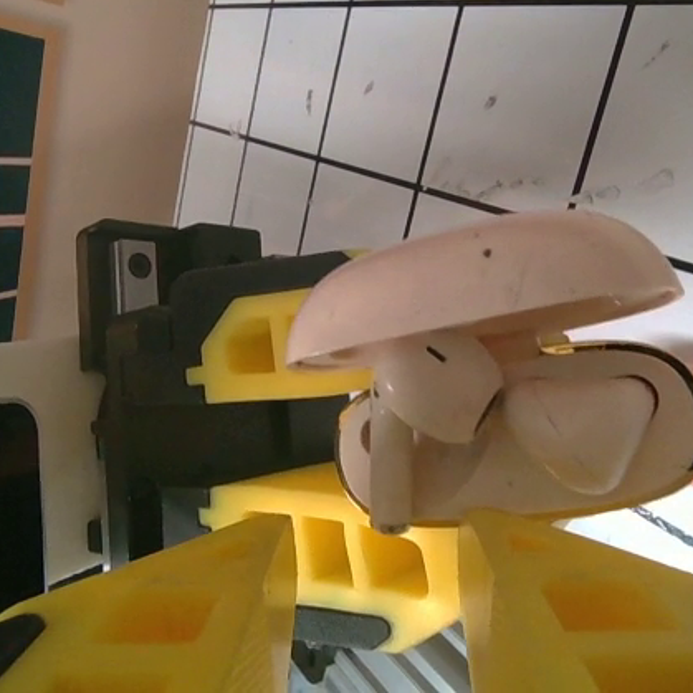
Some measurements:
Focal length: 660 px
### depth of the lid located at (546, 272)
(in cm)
Roughly 7.5 cm

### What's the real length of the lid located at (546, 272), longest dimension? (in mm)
Roughly 47 mm

